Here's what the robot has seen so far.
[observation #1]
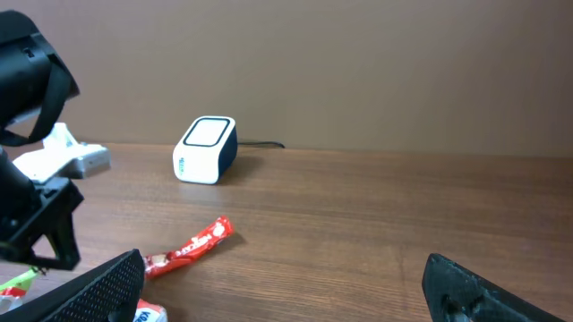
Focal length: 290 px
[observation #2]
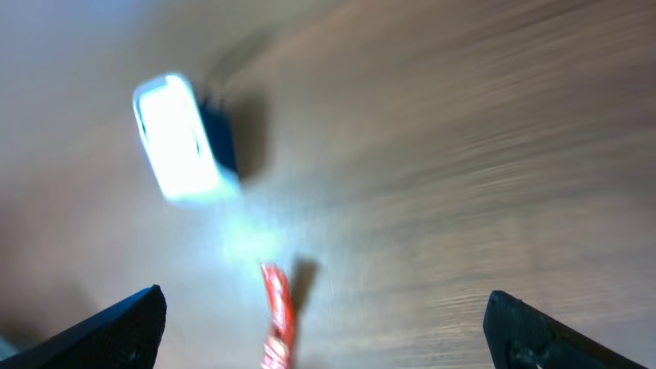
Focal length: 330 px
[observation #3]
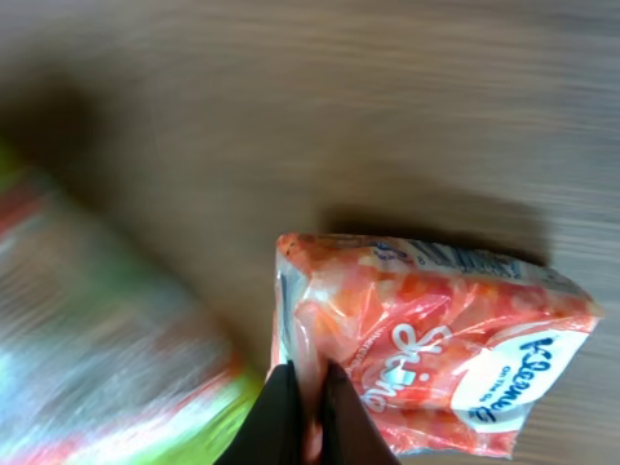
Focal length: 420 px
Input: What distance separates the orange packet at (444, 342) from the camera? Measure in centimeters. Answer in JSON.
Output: {"result_cm": 9.0}
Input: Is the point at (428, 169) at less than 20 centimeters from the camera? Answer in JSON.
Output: {"result": true}
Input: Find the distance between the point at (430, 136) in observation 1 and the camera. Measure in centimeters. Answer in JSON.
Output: {"result_cm": 57.6}
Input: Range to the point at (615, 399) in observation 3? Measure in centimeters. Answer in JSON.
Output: {"result_cm": 14.0}
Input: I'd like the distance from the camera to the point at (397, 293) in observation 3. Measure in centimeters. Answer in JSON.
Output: {"result_cm": 8.4}
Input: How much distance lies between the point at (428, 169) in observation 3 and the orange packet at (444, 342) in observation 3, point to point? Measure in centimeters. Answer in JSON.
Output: {"result_cm": 3.9}
